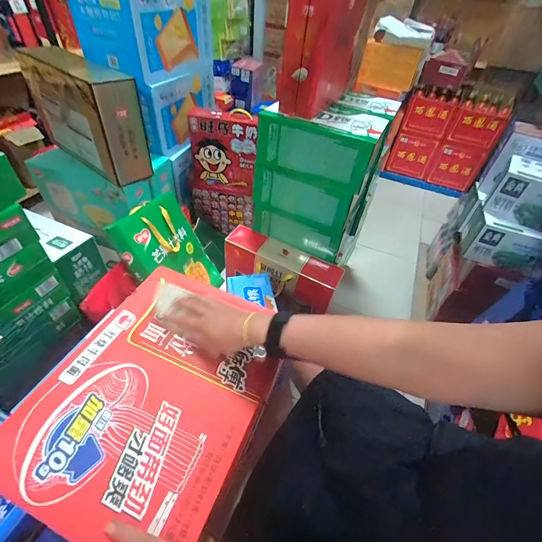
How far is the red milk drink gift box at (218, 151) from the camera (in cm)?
120.9
